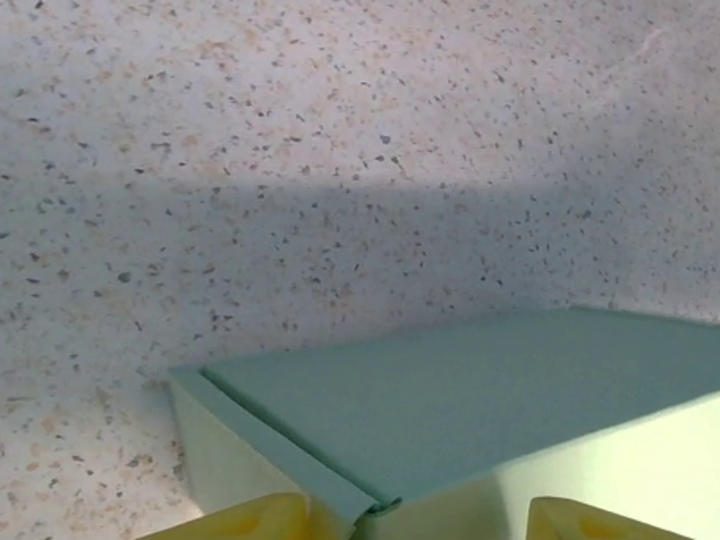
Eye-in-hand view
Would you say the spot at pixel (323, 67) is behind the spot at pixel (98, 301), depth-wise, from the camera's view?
Yes.
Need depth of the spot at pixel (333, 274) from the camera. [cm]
Depth: 21.4 centimetres.
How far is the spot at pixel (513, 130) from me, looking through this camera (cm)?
Close to 27.7 centimetres.
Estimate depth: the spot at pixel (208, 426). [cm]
The depth is 14.1 centimetres.
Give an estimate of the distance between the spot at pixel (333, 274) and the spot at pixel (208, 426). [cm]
They're about 8.5 centimetres apart.
